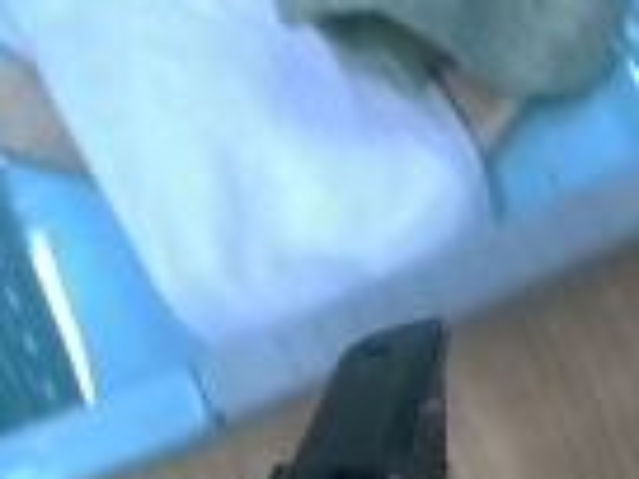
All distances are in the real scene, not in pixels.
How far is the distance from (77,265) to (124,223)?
0.097 feet

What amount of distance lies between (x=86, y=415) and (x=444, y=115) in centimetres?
11.6

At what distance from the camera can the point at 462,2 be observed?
0.722 feet

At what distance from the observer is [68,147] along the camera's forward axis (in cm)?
25.7

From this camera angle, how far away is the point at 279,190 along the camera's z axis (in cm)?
23.1

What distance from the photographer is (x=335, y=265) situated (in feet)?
0.74

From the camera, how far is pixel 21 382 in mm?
248

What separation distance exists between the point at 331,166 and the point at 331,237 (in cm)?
1.6

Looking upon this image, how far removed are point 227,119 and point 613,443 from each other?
0.11 meters

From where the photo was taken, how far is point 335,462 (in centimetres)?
7.8

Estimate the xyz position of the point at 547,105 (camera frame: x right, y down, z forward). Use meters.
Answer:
(0.057, -0.033, 0.252)

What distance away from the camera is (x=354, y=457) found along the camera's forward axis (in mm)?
79

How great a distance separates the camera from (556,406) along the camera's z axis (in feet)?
0.76

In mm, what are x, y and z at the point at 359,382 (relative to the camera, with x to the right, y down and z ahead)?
(4, 13, 93)

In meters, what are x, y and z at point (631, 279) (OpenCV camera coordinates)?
(0.075, 0.009, 0.238)

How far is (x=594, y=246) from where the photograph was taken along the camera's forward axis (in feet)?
0.52

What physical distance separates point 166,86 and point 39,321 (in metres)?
0.06
